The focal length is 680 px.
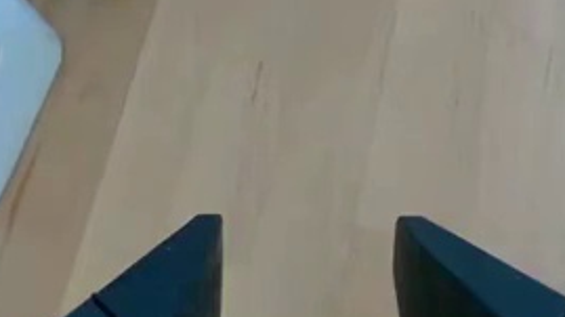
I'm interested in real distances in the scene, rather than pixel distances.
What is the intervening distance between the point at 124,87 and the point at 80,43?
47 millimetres

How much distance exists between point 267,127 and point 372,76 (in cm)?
5.9

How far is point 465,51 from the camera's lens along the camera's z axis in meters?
0.334

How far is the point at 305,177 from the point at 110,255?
0.360ft

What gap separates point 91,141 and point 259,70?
0.103 metres

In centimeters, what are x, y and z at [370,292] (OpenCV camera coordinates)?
(3.9, 6.0, 31.1)

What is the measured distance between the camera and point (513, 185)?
1.014 ft

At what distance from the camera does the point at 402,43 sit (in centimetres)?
34.5

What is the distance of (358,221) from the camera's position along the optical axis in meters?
0.323

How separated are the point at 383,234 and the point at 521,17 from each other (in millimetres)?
125

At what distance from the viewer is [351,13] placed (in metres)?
0.358

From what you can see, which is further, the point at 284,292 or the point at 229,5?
the point at 229,5

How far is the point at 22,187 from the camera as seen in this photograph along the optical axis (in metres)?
0.379

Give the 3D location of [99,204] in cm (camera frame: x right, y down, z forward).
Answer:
(-9.9, 2.5, 36.2)

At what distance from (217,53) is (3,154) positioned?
13.2 cm

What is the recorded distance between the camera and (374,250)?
0.316 meters

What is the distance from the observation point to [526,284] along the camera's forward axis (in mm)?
81

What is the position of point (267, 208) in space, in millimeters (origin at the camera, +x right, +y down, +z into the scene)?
(-8, 24, 337)

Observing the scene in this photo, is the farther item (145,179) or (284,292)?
(145,179)

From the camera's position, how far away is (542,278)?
0.966 ft
